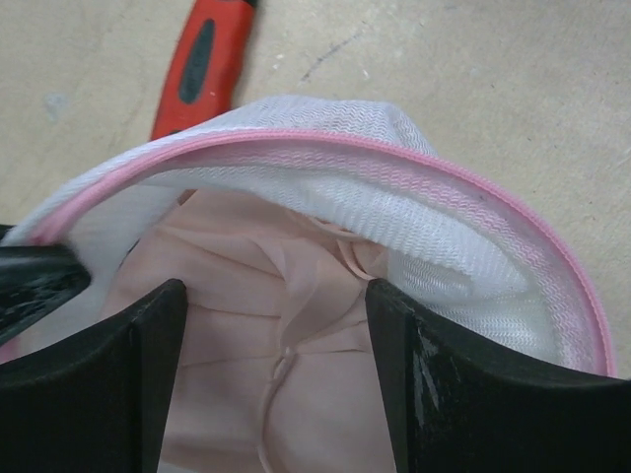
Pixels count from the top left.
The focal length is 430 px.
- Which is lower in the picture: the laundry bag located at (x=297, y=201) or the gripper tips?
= the gripper tips
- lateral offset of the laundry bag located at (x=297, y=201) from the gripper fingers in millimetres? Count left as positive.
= -6
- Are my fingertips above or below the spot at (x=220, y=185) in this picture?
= below
